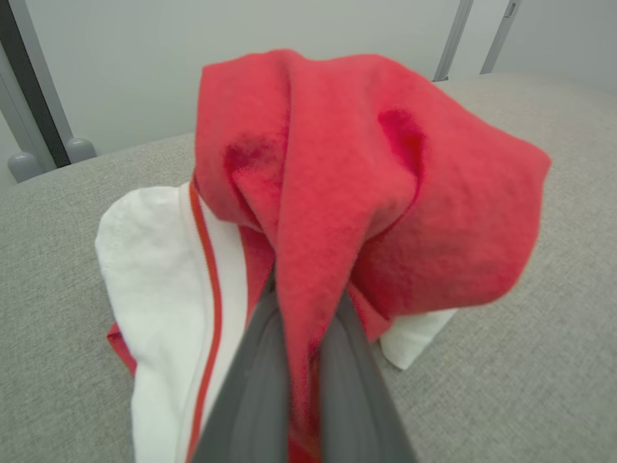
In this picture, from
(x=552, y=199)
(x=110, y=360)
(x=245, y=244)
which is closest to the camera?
(x=245, y=244)

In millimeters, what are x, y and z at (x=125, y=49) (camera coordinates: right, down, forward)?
(-285, -282, 470)

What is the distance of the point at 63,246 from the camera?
188 mm

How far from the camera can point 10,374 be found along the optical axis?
13.5 centimetres

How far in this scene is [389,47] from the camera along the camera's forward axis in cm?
82.0

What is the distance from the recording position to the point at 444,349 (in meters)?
0.15

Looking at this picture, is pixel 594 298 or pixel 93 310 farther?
pixel 594 298

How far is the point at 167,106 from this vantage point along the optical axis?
56.4cm

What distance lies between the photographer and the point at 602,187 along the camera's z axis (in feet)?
0.91

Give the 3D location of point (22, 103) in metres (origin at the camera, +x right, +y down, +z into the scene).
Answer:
(-0.415, -0.186, 0.430)

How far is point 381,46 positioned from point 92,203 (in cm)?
81.0

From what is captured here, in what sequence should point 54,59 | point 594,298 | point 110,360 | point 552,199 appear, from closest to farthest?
point 110,360, point 594,298, point 552,199, point 54,59

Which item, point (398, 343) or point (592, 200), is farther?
point (592, 200)

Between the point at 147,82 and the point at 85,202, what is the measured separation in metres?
0.40

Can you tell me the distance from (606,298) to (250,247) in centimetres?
21.5

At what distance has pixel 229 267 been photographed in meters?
0.10

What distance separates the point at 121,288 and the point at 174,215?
0.119 ft

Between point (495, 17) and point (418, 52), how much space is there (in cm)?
22.7

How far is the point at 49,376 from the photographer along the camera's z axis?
0.13 m

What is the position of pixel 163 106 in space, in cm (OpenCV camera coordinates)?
(-26.5, -22.8, 56.0)

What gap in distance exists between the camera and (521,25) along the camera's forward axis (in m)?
0.82

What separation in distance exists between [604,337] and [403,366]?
0.12 meters

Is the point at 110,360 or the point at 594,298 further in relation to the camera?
the point at 594,298
